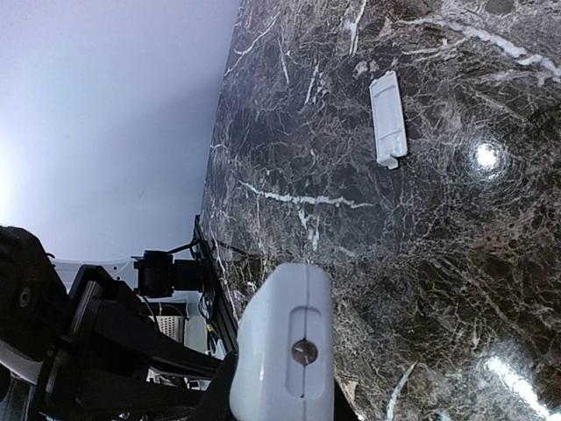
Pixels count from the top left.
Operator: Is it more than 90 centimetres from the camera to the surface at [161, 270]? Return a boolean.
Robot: False
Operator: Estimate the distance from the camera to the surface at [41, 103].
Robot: Approx. 51.4 centimetres.
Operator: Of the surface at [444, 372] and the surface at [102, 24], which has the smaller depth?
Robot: The surface at [444, 372].
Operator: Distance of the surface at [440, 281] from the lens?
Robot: Approx. 12.7 centimetres.
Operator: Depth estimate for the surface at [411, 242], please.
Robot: Approx. 14.8 centimetres.
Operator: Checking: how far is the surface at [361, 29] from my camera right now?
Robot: Approx. 19.0 centimetres.
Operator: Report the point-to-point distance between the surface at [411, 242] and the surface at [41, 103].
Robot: Approx. 74.9 centimetres.
